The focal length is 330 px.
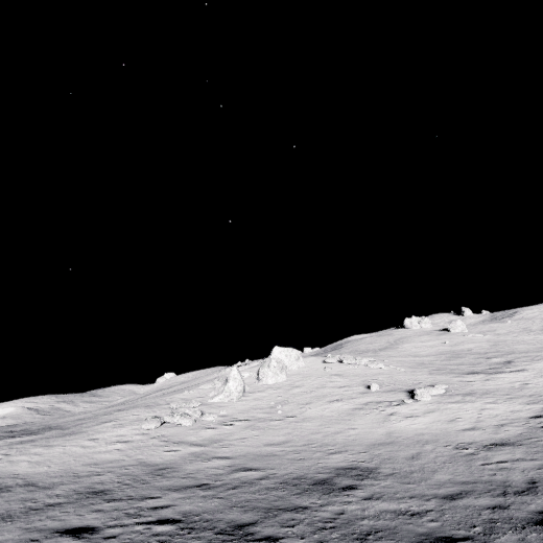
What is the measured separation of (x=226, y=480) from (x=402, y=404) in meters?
13.0

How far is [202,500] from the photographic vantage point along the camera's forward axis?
10.1 meters

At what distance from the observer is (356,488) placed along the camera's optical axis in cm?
1033

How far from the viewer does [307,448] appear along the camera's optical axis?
15.1 m

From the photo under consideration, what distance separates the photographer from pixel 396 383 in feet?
82.6

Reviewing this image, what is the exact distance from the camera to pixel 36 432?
75.3 feet

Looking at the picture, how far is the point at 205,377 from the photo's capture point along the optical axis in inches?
2592

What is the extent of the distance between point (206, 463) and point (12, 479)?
25.6ft

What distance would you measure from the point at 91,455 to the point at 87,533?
8.74m

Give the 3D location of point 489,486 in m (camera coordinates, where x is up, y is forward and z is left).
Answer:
(-6.46, 9.49, -6.48)

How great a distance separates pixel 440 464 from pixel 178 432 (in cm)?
1377

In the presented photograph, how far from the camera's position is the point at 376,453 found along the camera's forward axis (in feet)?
44.4

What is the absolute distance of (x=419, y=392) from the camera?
2185 cm

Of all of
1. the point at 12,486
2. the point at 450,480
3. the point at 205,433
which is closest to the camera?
the point at 450,480

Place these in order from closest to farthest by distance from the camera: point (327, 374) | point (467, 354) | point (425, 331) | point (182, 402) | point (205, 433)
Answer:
point (205, 433)
point (182, 402)
point (327, 374)
point (467, 354)
point (425, 331)

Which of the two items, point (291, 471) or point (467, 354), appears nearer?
point (291, 471)

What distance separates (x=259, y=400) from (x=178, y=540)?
57.7ft

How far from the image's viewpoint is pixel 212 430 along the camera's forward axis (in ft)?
62.0

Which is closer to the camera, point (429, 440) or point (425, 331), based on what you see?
point (429, 440)

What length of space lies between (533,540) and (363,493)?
446cm

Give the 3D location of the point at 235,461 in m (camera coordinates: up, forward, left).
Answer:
(-8.49, 14.18, 1.58)

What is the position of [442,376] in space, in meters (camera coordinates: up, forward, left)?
(-8.90, 26.97, -14.09)

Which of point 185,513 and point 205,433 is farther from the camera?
point 205,433
